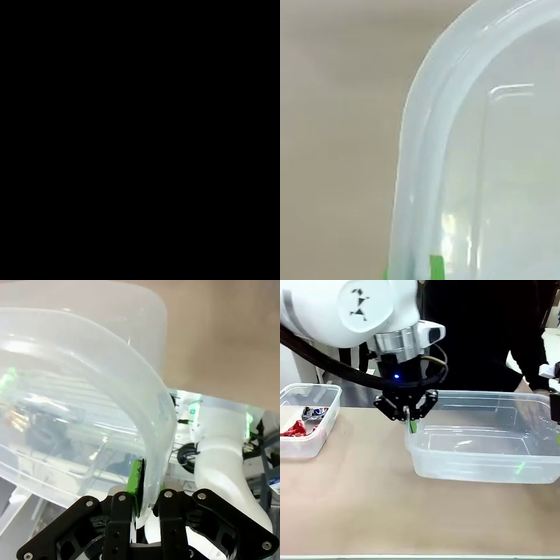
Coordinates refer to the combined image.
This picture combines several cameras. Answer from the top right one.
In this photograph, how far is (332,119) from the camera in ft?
1.209

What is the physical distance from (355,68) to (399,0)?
2.36 inches

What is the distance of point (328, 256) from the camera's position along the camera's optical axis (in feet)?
1.305

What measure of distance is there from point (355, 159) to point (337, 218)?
0.051 meters

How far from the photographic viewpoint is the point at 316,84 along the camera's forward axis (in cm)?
35.9

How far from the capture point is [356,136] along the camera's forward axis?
376mm

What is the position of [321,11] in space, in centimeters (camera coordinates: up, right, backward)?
(9.4, -7.0, -34.5)

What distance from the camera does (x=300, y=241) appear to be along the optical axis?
39.0 centimetres

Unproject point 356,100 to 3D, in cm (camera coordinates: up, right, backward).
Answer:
(3.0, -4.7, -36.8)

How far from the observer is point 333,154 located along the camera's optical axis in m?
0.376

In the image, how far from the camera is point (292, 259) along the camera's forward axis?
39.3 cm

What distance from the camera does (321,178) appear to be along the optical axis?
1.244 ft

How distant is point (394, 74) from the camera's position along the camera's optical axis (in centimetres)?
36.8

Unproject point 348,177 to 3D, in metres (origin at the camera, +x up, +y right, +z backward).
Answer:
(-0.029, -0.056, -0.383)
